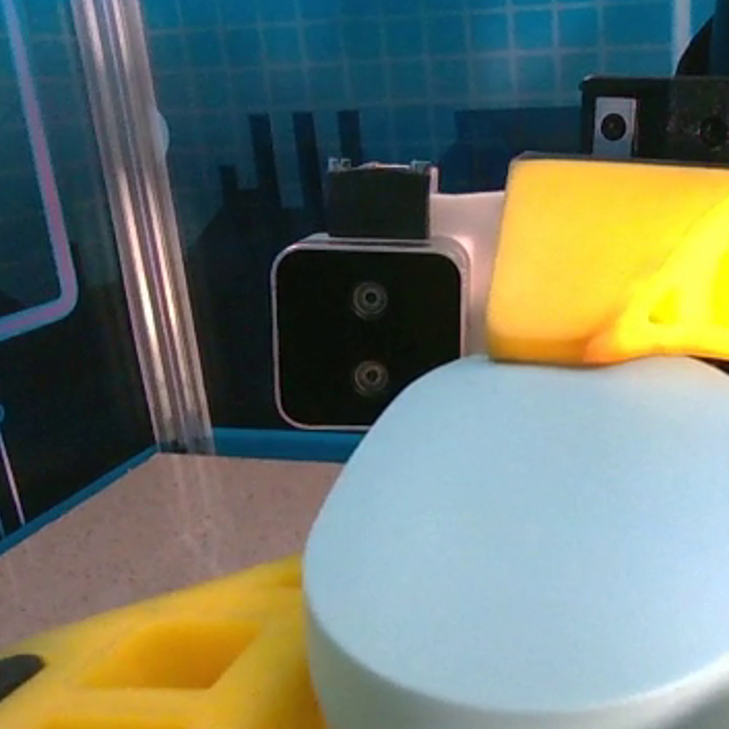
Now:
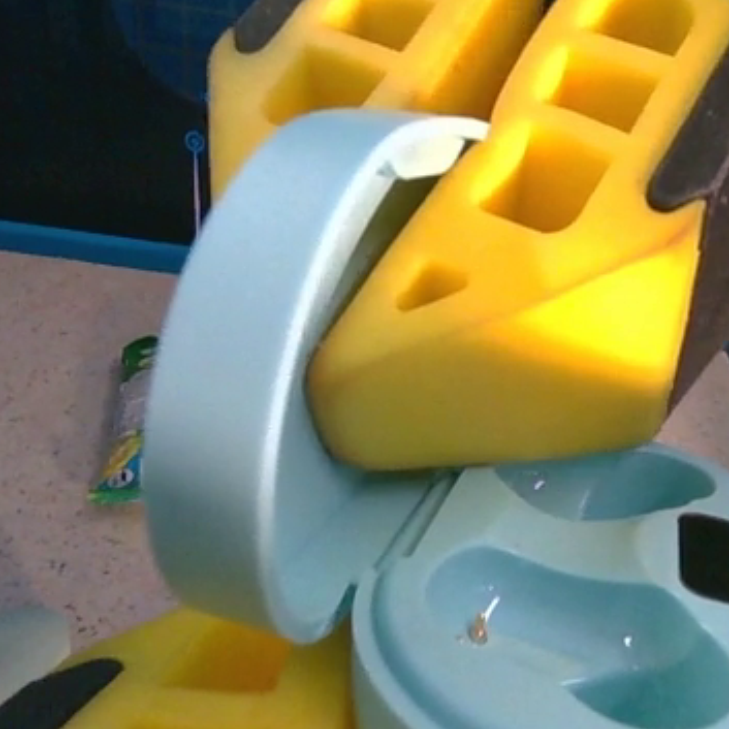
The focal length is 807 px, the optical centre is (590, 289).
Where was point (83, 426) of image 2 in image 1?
hidden
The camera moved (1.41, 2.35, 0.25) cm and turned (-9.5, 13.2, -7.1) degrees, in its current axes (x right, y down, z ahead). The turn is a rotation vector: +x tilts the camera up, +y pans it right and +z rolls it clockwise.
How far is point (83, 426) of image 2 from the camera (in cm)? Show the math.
In image 1: hidden, so can't triangulate
Depth ≈ 45.5 cm
